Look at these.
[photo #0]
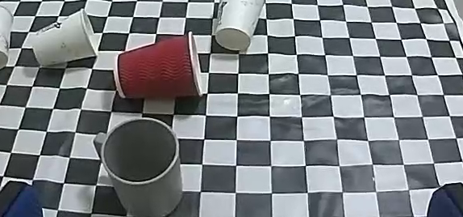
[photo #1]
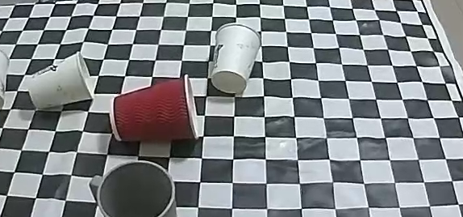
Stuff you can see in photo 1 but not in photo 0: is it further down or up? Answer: up
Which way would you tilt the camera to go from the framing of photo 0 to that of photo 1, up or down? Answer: up
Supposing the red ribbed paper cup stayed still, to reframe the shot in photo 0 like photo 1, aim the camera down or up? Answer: up
